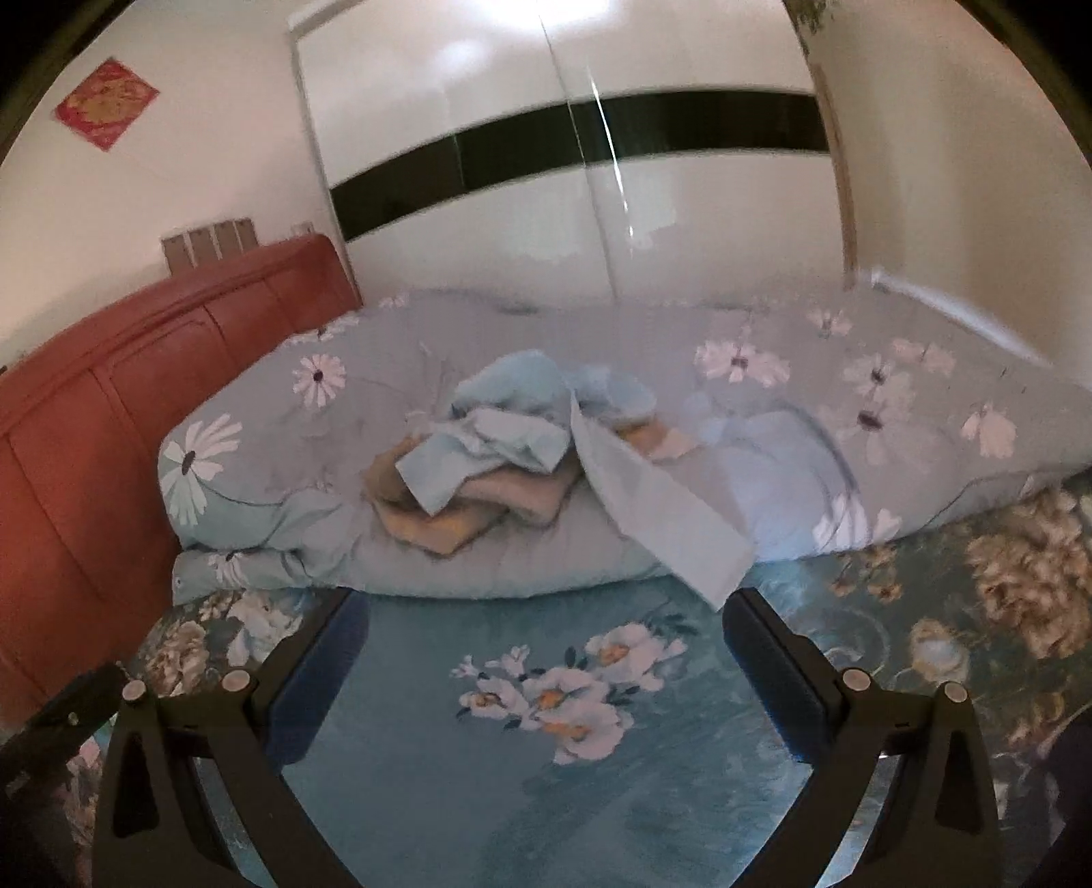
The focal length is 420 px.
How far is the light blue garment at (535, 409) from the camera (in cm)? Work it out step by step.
Actual span ≈ 30.7 cm
Edge pixels: (404, 480), (610, 369)
Span in pixels = √((610 − 404)² + (480 − 369)²) = 234 px
Depth = focal length × actual span ÷ span in pixels = 420 × 30.7 ÷ 234 = 55.1 cm
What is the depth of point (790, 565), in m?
0.405
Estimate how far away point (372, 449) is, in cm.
69.0
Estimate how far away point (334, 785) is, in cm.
29.9
